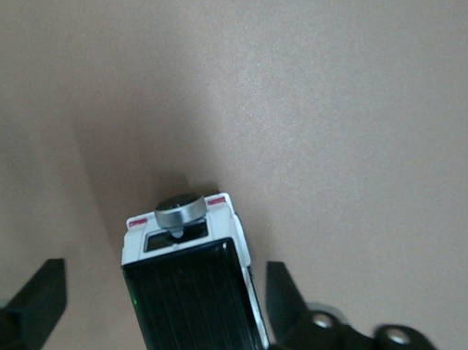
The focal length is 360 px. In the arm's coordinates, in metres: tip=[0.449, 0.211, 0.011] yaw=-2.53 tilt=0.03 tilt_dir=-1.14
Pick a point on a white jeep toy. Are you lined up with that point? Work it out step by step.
White jeep toy: at (189, 274)
Where the gripper would land: (169, 271)
Error right in the image: about 0.009 m
Error up in the image: about 0.013 m
Image right, in the arm's axes = (cos(yaw), sin(yaw)) = (cos(-2.53), sin(-2.53)) = (-0.819, -0.574)
Image up, in the arm's axes = (-sin(yaw), cos(yaw)) = (0.574, -0.819)
Move = error right * image right + error up * image up = 0.009 * (-0.819, -0.574) + 0.013 * (0.574, -0.819) = (0.000, -0.016) m
Target = tip + move = (0.449, 0.211) + (0.000, -0.016) = (0.449, 0.195) m
Length of the move = sqrt(0.000^2 + (-0.016)^2) = 0.016 m
Lined up (within 0.02 m)? 0.016 < 0.02, so yes
